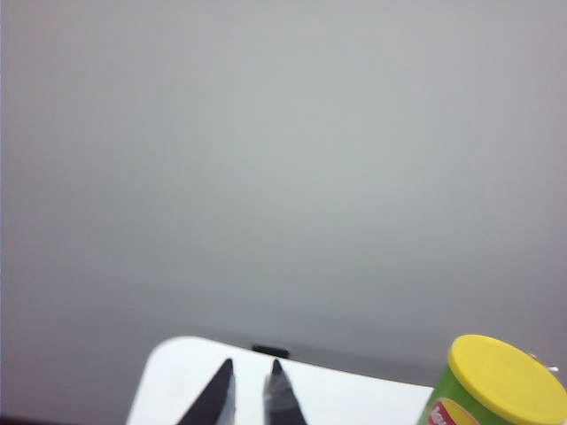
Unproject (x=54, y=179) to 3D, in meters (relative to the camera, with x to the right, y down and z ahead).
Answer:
(-0.431, -0.062, 0.736)

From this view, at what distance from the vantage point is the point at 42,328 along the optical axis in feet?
2.881

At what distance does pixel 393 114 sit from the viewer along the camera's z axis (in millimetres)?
714

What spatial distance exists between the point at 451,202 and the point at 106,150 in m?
0.653

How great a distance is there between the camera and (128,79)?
66.7cm

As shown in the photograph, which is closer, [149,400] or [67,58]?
[149,400]

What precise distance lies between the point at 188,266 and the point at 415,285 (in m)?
0.487

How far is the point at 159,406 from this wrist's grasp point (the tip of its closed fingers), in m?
0.367

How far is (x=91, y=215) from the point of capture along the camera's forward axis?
2.524 ft

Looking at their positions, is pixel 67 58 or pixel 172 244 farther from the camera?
pixel 172 244

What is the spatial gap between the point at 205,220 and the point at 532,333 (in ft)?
2.544

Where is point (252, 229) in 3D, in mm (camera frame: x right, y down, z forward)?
(-78, 32, 800)

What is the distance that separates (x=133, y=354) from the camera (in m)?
0.920

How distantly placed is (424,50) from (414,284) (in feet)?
1.552

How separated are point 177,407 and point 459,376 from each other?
0.945 feet

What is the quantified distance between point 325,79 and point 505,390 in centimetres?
55.8

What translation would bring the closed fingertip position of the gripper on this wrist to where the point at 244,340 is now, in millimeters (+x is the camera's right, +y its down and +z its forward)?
(-96, 253, 828)

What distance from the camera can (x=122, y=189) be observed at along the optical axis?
0.750m

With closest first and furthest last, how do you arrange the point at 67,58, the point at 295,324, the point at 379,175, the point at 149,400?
the point at 149,400 → the point at 67,58 → the point at 379,175 → the point at 295,324

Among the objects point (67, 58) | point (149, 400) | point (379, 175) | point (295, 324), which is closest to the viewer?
point (149, 400)

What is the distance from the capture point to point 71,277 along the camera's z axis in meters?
0.827

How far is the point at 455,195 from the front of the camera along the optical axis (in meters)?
0.788

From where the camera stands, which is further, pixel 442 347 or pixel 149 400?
pixel 442 347

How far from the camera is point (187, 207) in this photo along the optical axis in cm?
77.2

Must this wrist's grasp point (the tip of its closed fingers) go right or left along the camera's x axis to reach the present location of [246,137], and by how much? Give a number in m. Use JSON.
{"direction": "left", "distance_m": 0.070}

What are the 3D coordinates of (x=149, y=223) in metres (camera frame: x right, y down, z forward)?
(-0.275, 0.019, 0.782)

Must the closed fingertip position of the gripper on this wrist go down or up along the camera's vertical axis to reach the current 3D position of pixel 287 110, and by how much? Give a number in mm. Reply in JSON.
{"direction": "up", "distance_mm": 218}
